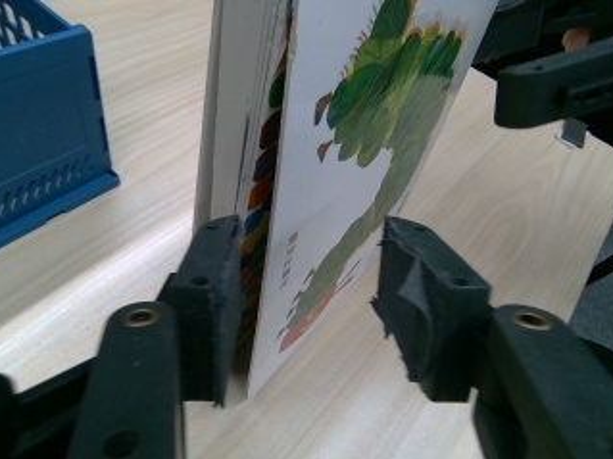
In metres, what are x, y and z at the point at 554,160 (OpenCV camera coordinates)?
(0.215, -0.060, 0.377)

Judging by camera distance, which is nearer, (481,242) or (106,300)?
(106,300)

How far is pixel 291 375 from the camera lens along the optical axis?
204 mm

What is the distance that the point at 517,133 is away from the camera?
0.392 meters

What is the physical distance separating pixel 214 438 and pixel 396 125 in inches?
5.94

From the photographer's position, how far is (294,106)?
97 mm

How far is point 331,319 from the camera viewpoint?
229 mm

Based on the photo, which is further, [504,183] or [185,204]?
[504,183]

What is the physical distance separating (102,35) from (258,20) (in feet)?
1.058

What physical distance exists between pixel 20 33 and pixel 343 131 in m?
0.216

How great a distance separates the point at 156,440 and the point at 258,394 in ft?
0.518

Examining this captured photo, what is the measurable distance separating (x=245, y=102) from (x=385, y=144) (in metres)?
0.073

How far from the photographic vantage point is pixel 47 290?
0.198m

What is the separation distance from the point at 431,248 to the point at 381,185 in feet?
0.311

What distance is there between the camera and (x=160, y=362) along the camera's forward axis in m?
0.059

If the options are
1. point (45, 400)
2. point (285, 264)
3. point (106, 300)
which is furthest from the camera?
point (106, 300)

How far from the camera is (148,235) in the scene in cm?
23.2

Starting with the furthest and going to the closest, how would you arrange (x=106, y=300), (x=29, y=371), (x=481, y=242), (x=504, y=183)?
(x=504, y=183), (x=481, y=242), (x=106, y=300), (x=29, y=371)

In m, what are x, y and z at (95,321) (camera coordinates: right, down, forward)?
(-0.103, 0.045, 0.195)

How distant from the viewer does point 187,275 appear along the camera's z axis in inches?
3.03

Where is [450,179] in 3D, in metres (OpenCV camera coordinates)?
(0.110, -0.038, 0.329)

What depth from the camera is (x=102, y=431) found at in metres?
0.047

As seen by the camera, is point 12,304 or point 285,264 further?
point 12,304
